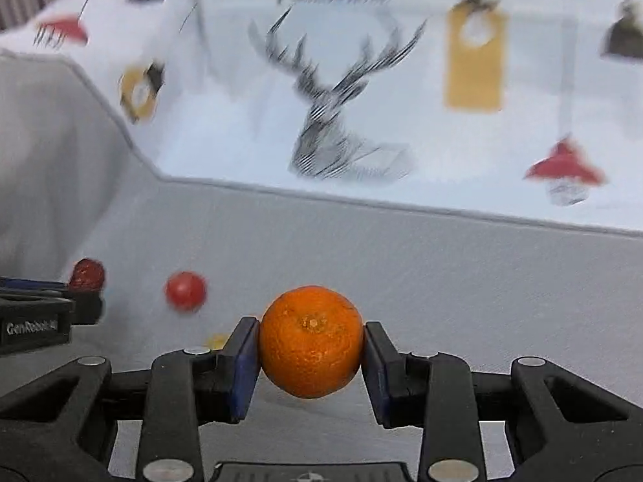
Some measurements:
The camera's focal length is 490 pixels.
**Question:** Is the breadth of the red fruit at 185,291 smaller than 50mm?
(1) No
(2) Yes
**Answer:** 2

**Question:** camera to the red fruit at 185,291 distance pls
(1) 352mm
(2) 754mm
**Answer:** 1

